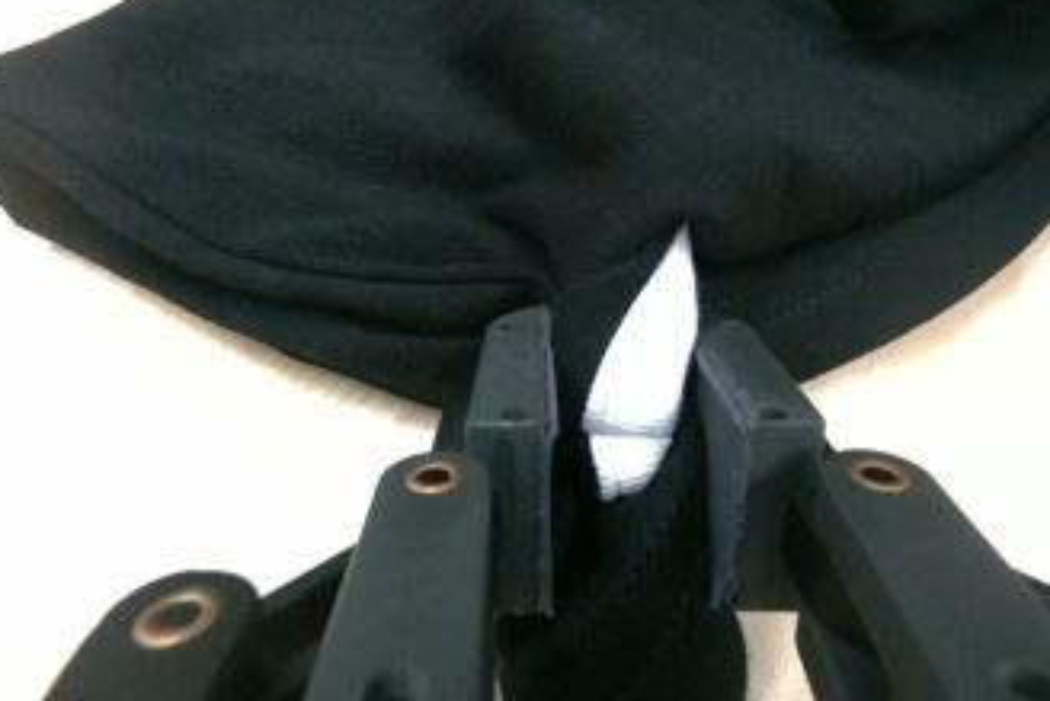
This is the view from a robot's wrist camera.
Operator: For my lab report, what is the width of the small white label?
Robot: 13 millimetres.
Operator: Report the depth value at the black cloth.
A) 250 millimetres
B) 155 millimetres
C) 404 millimetres
Robot: B
